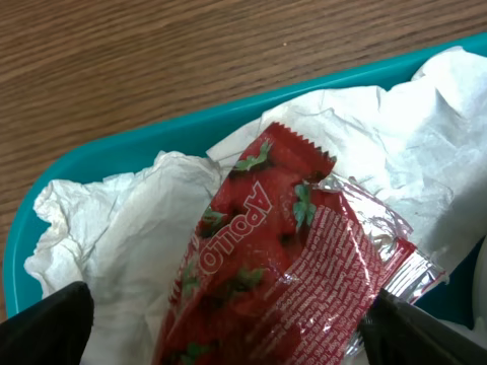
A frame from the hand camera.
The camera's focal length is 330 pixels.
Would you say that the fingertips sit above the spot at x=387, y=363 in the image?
Yes
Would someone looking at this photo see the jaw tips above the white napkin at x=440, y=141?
No
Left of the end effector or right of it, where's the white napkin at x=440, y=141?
Right
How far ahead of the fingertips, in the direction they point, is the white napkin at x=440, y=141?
4.0cm
